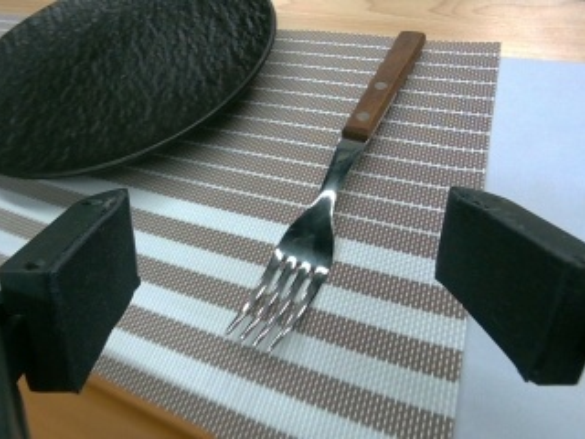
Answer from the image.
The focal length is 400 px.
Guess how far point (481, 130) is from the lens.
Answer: It's roughly 20.0 cm from the lens.
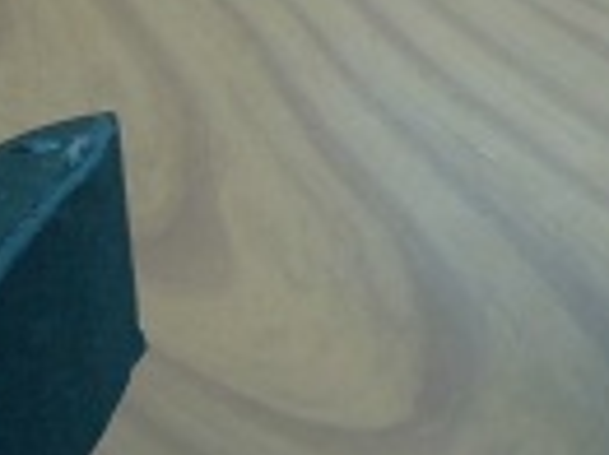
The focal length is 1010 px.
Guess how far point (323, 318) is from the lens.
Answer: It's roughly 15.6 cm from the lens.
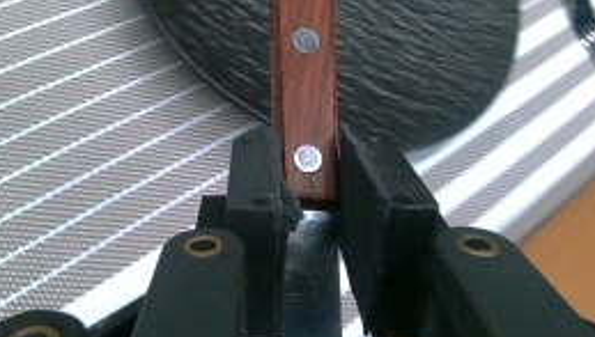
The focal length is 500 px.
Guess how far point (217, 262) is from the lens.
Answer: It's roughly 6.8 cm from the lens.
